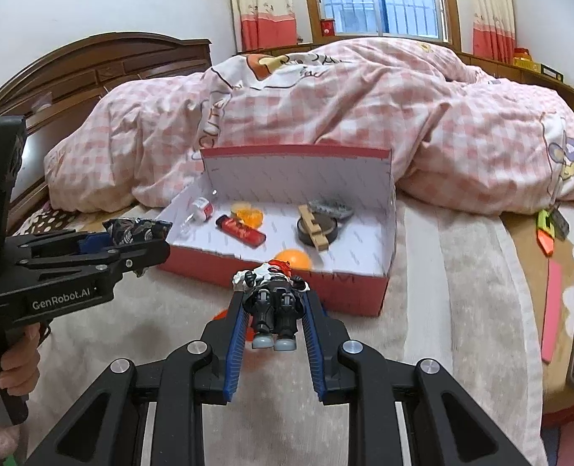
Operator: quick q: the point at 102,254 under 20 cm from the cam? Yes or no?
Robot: yes
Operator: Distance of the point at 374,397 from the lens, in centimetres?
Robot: 5.3 cm from the camera.
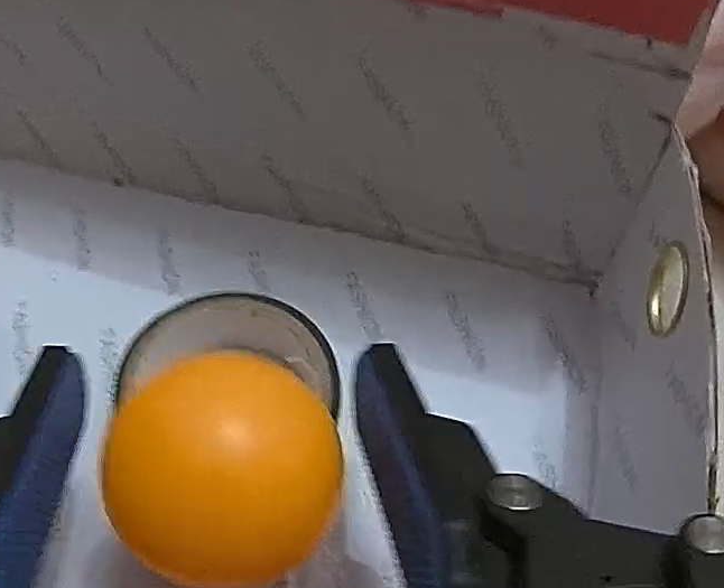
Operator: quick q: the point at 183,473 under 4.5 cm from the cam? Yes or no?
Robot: no
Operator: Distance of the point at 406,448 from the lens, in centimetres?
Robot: 9.7 cm from the camera.
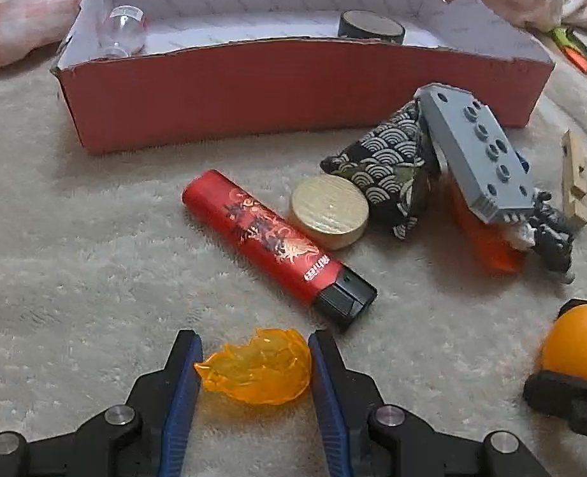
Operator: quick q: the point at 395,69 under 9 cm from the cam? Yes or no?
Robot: no
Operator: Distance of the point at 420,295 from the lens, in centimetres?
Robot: 14.5 cm from the camera.
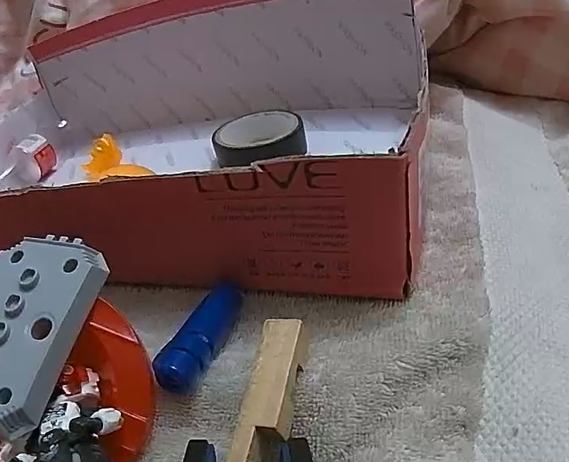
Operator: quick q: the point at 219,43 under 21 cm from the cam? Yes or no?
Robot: no
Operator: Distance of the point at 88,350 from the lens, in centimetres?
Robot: 13.1 cm from the camera.
